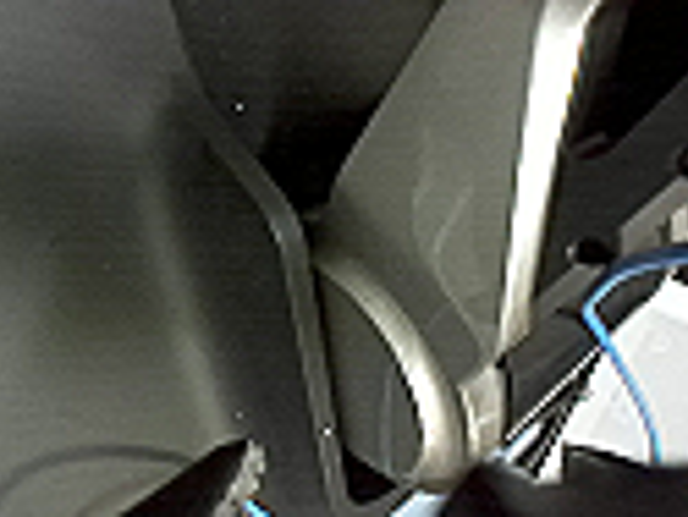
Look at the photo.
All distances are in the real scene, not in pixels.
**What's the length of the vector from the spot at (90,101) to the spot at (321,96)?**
~114mm

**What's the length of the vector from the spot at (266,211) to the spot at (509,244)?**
~74mm

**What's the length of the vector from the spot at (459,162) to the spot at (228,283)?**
~93mm

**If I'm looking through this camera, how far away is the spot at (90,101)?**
~157mm

